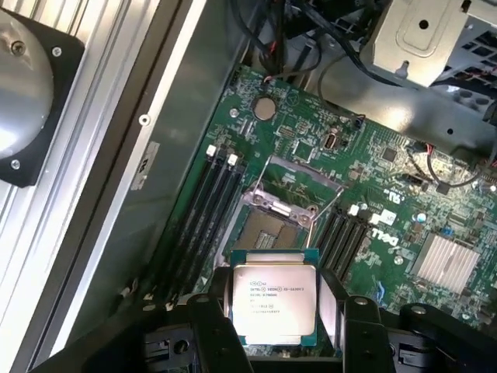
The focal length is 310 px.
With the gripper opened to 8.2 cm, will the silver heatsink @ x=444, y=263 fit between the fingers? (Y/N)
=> Y
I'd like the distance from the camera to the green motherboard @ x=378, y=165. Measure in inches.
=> 11.0
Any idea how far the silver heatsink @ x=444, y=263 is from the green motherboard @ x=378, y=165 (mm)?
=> 105
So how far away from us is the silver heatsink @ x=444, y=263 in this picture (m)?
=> 0.270
